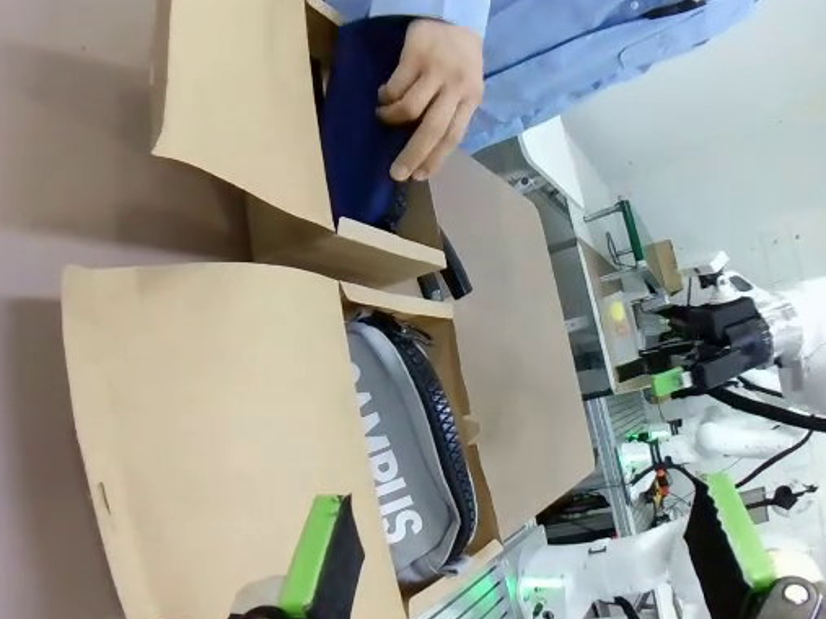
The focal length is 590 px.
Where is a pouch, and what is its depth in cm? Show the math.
Location: (401, 471)
Edges: (388, 316), (442, 573)
Size in pixels = sqrt((442 - 388)**2 + (573 - 316)**2) = 263 px
Real size ~ 20.6 cm
Depth = focal length * real size / size in pixels = 590 * 20.6 / 263 = 46.2 cm
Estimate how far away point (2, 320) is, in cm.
23.7
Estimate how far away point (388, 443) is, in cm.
45.1
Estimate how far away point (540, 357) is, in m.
1.045
